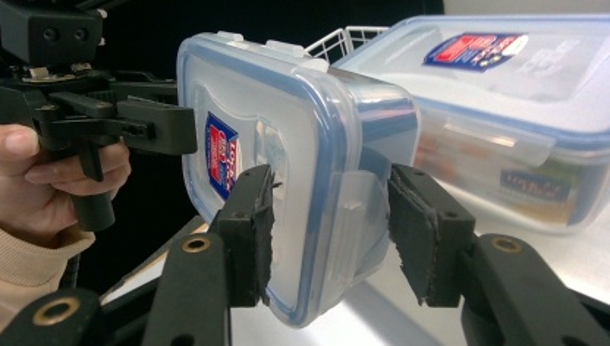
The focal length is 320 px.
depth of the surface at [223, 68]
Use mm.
136mm or so.

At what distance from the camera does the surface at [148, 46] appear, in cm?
99.1cm, roughly.

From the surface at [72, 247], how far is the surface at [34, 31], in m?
I get 0.176m.

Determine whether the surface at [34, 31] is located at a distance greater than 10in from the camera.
no

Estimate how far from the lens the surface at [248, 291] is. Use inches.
Roughly 2.8in.

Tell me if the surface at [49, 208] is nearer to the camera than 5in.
no

